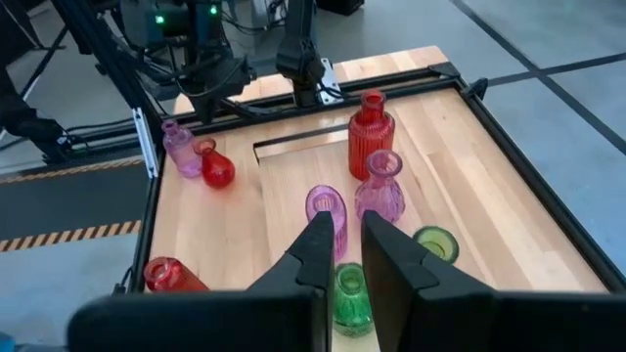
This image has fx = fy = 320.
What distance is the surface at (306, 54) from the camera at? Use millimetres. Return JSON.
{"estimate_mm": 635}
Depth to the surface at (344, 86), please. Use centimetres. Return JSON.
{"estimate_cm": 81.7}
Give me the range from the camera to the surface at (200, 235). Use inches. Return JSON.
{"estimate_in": 23.4}
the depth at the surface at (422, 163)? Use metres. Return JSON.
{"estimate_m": 0.645}
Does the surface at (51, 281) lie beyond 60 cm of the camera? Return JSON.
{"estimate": true}
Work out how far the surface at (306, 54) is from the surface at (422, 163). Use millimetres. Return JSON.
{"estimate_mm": 323}
